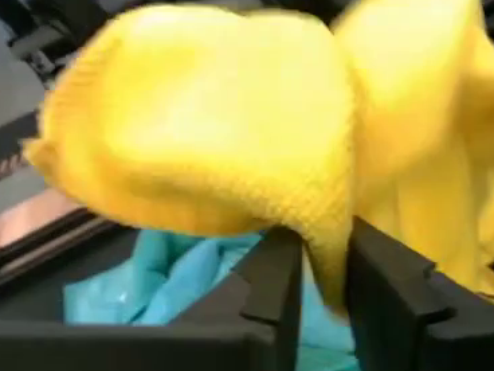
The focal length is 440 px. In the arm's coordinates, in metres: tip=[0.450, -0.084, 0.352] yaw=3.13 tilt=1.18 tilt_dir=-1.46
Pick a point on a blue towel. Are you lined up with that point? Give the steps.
Blue towel: pixel (148, 289)
Going straight down, the gripper lands at: (324, 240)
Error right in the picture ≈ -0.221 m
Error up in the picture ≈ 0.154 m (as if seen from straight overhead; perspective puts the point's pixel below the landing spot)
Picture right, in the arm's axes = (cos(yaw), sin(yaw)) = (cos(3.13), sin(3.13)) = (-1.000, 0.012)
Picture up, in the arm's axes = (-sin(yaw), cos(yaw)) = (-0.012, -1.000)
Move = error right × picture right + error up × picture up = -0.221 × (-1.000, 0.012) + 0.154 × (-0.012, -1.000) = (0.219, -0.157) m
Target = tip + move = (0.450, -0.084) + (0.219, -0.157) = (0.669, -0.241) m
Length of the move = √(0.219² + (-0.157)²) = 0.269 m
Lined up (within 0.02 m)? 0.269 ≥ 0.02, so no
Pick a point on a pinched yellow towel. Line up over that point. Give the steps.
Pinched yellow towel: pixel (234, 124)
Going straight down, the gripper lands at: (324, 240)
Error right in the picture ≈ -0.015 m
Error up in the picture ≈ 0.020 m
Picture right, in the arm's axes = (cos(yaw), sin(yaw)) = (cos(3.13), sin(3.13)) = (-1.000, 0.012)
Picture up, in the arm's axes = (-sin(yaw), cos(yaw)) = (-0.012, -1.000)
Move = error right × picture right + error up × picture up = -0.015 × (-1.000, 0.012) + 0.020 × (-0.012, -1.000) = (0.015, -0.020) m
Target = tip + move = (0.450, -0.084) + (0.015, -0.020) = (0.465, -0.104) m
Length of the move = √(0.015² + (-0.020)²) = 0.025 m
Already lined up (within 0.02 m)? 0.025 ≥ 0.02, so no
